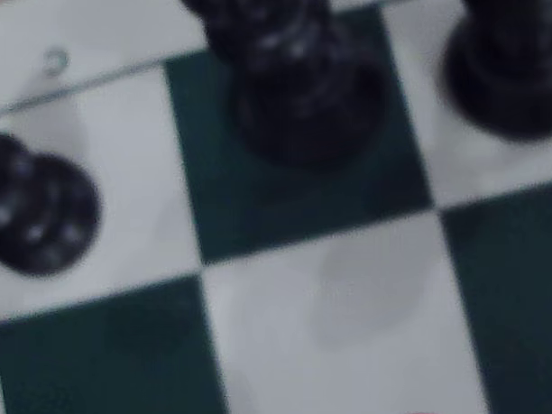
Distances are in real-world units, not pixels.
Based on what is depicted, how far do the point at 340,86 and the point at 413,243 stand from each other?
2.6 centimetres

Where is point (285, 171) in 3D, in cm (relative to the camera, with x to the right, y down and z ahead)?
(0.1, -0.6, 17.6)

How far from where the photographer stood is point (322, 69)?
165 mm

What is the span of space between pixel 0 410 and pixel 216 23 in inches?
3.14

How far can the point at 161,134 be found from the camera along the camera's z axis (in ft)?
0.598

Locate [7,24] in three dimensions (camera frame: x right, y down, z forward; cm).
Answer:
(-4.9, -3.3, 19.5)

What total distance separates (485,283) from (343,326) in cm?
2.2

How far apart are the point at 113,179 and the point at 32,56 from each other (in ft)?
0.096

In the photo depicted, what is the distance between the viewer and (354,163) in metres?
0.174

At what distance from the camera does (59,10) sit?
7.62 inches

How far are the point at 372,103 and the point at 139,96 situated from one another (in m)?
0.040

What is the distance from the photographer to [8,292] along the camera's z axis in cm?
18.1

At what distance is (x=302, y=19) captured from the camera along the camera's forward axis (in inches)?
5.64

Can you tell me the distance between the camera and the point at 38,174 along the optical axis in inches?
6.81

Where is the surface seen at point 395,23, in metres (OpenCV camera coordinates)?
(0.019, -0.030, 0.179)

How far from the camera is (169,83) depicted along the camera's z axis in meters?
0.184

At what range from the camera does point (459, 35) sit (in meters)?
0.170
